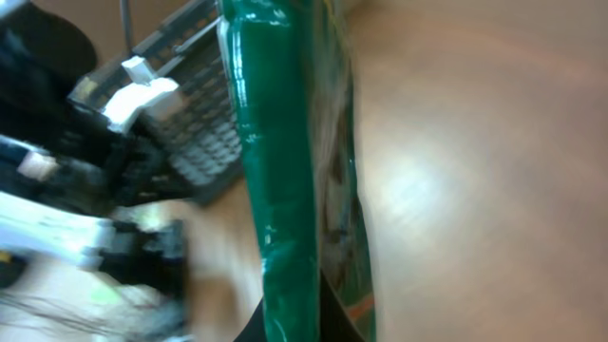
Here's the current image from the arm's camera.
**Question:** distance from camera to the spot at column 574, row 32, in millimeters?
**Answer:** 462

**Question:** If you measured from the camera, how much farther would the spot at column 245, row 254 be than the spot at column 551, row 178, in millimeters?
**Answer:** 173

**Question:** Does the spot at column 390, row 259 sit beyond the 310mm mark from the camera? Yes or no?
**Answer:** yes

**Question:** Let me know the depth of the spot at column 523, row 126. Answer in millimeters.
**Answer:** 422

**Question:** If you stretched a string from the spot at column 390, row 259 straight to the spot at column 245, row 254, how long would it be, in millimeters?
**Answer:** 255

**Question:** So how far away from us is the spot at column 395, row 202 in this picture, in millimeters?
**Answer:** 453

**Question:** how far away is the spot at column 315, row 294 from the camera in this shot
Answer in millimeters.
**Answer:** 61

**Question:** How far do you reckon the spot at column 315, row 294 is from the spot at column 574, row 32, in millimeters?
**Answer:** 619

